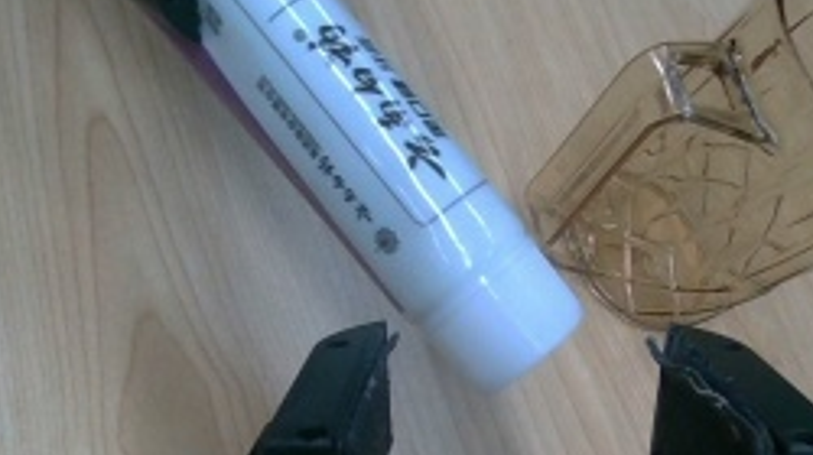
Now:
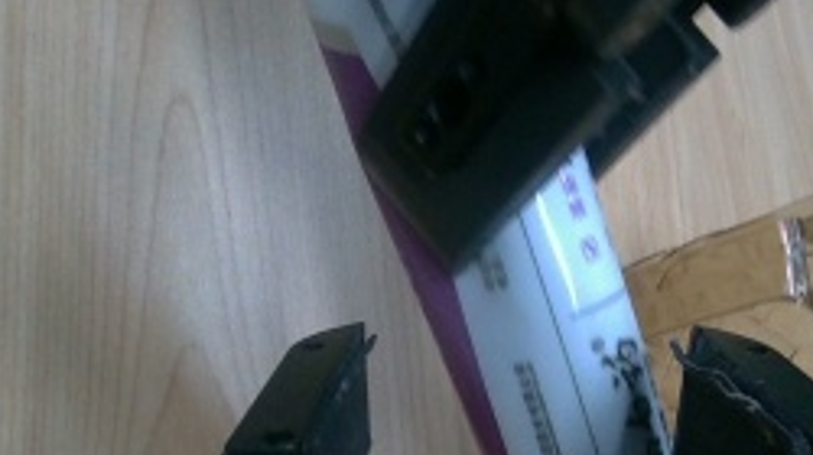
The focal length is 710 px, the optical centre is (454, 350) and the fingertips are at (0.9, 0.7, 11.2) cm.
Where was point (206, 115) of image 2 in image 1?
[124, 125]
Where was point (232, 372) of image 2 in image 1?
[191, 336]
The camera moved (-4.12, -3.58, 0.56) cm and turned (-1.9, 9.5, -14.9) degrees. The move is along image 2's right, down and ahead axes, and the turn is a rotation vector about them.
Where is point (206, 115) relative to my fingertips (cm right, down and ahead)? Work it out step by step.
In image 1: (124, 125)
Lens distortion: small
Without the rotation = (124, 125) rotated by (1.9, -9.5, 14.9) degrees = (46, -25)
Disparity in x = 46 - 206 = -160 px
Pixels from centre = 46 - 454 = -408 px
Depth = (focal length * move right - pixels from centre * move ahead) / disparity = (710 * (-4.12) - (-408) * 0.56) / (-160) = (-2925.2 - (-228.48)) / (-160) = -2696.72 / (-160) = 16.9 cm
Right of the camera = (x - centre x) * depth / focal length = (206 - 454) * 16.9 / 710 = -5.9 cm
Down from the camera = (y - centre y) * depth / focal length = (115 - 350) * 16.9 / 710 = -5.6 cm
Offset = (right, down, depth) - fingertips = (-5.9, -5.6, 16.9) - (0.9, 0.7, 11.2) = (-6.8, -6.3, 5.7) cm
Is that point where the fingertips would close? no
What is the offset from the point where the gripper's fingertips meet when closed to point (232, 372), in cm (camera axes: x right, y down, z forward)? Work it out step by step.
In image 1: (191, 336)
Lens distortion: small
Without the rotation = (191, 336) rotated by (1.9, -9.5, 14.9) degrees = (64, 222)
Disparity in x = 64 - 232 = -168 px
Pixels from centre = 64 - 454 = -390 px
Depth = (focal length * move right - pixels from centre * move ahead) / disparity = (710 * (-4.12) - (-390) * 0.56) / (-168) = (-2925.2 - (-218.4)) / (-168) = -2706.8 / (-168) = 16.1 cm
Right of the camera = (x - centre x) * depth / focal length = (232 - 454) * 16.1 / 710 = -5.0 cm
Down from the camera = (y - centre y) * depth / focal length = (372 - 350) * 16.1 / 710 = 0.5 cm
Offset = (right, down, depth) - fingertips = (-5.0, 0.5, 16.1) - (0.9, 0.7, 11.2) = (-5.9, -0.2, 4.9) cm
Is that point where the fingertips would close? no
